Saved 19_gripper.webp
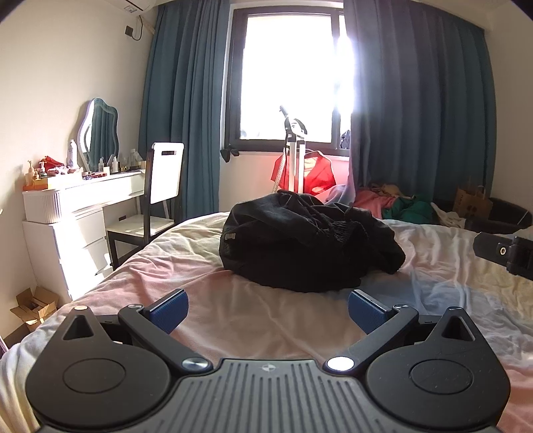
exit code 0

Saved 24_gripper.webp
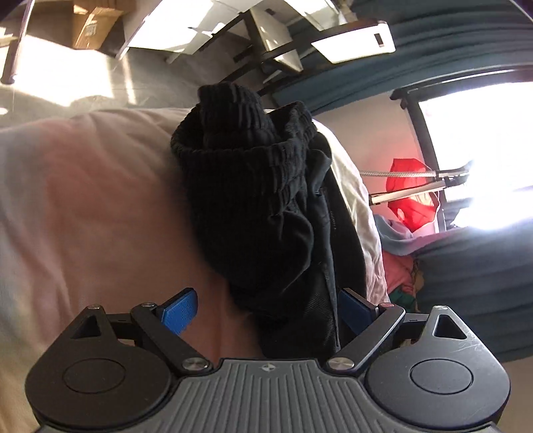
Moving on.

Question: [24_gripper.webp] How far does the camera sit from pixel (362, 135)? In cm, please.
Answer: Approx. 154.6 centimeters

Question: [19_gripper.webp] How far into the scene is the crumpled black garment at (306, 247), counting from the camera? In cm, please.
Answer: Approx. 42.8 centimeters

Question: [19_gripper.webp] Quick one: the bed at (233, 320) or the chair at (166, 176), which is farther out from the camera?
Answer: The chair

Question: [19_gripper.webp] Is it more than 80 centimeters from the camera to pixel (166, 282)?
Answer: Nope

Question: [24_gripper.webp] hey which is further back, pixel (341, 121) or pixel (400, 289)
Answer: Pixel (341, 121)

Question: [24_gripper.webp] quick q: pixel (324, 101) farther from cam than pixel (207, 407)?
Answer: Yep

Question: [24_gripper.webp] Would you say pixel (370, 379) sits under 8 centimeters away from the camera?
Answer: Yep

